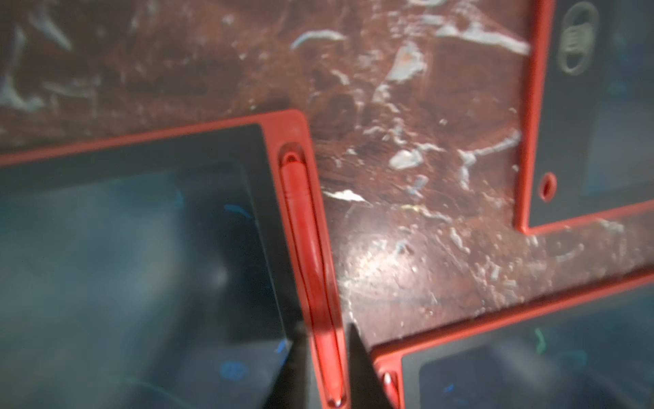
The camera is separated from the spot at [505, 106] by 0.091 meters.
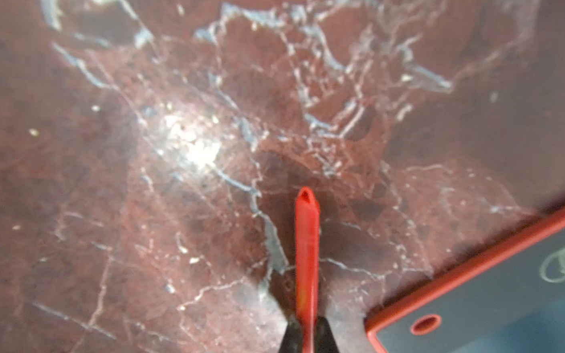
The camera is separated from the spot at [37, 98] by 0.075 meters.
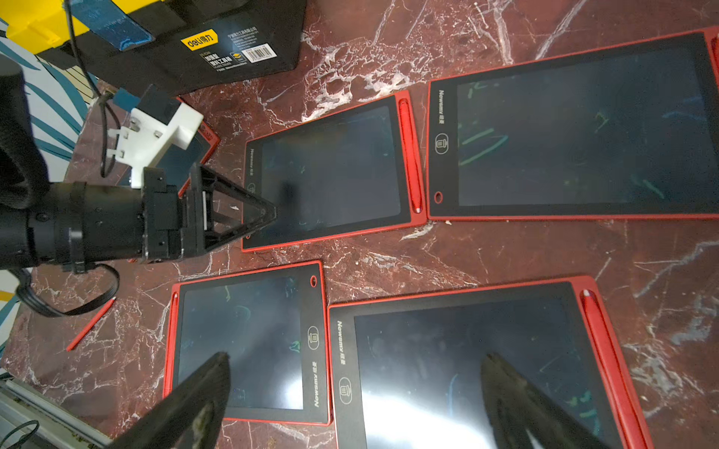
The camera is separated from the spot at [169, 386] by 0.305 meters.
